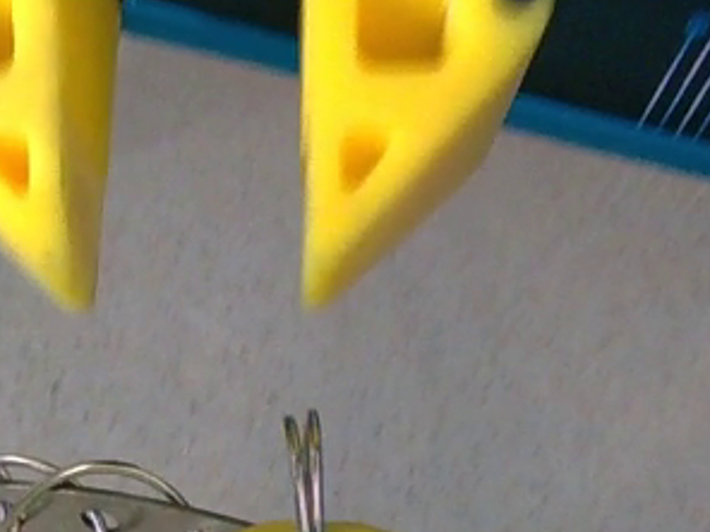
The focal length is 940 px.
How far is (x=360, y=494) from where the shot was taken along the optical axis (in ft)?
1.285

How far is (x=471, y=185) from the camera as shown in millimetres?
618

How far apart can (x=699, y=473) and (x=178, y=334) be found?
0.264 metres

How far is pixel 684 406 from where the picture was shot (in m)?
0.513

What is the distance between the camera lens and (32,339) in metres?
0.392

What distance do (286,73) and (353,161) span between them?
0.568m

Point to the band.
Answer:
(89, 516)

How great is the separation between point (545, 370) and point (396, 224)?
16.09 inches

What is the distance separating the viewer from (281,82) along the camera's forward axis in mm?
638

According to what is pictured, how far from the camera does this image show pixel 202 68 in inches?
24.22

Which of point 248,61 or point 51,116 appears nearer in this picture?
point 51,116

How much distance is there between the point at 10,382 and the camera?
0.371 meters

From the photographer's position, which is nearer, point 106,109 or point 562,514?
point 106,109

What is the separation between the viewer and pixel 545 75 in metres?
0.770

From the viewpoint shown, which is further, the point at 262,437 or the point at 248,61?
the point at 248,61

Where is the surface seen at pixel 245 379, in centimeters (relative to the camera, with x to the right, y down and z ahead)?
(-4.9, 5.0, 41.7)

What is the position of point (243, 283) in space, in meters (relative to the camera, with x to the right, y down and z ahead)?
(-0.056, 0.009, 0.466)

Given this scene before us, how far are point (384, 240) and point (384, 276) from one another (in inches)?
16.03
